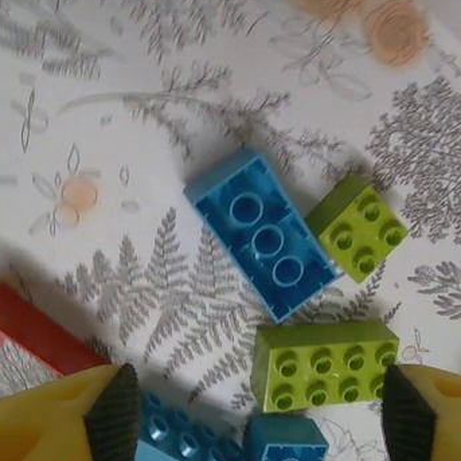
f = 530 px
With the gripper fixed, is moving the small square lime green brick @ x=358, y=226 to the right what it would take to align them? Yes or no?
No.
To put the long blue brick @ x=262, y=235 where the small square lime green brick @ x=358, y=226 is, should it go right or left in the photo?
right
